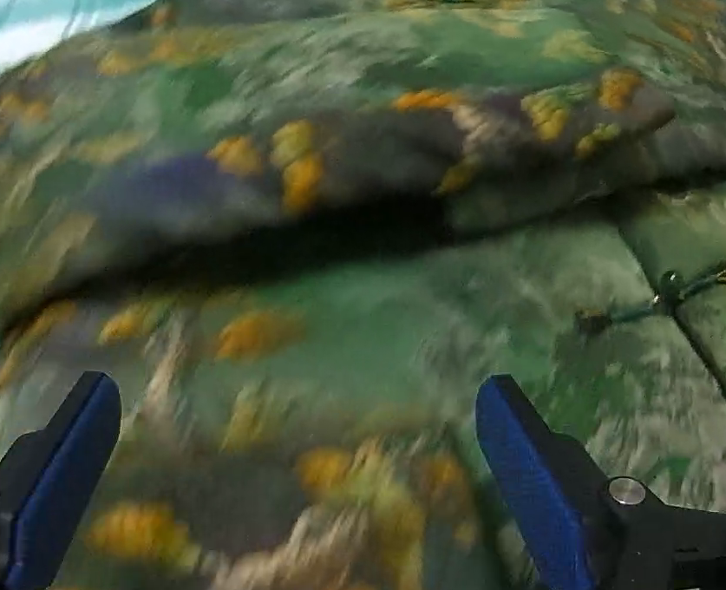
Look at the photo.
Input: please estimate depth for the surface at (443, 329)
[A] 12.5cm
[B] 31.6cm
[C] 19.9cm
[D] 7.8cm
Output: [C] 19.9cm
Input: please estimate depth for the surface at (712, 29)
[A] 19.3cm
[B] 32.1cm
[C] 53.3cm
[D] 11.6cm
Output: [B] 32.1cm
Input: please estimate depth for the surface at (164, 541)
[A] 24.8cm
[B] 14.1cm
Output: [B] 14.1cm
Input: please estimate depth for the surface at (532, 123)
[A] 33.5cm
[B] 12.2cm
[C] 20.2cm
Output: [C] 20.2cm
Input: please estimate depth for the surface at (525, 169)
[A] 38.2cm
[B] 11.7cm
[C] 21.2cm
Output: [C] 21.2cm
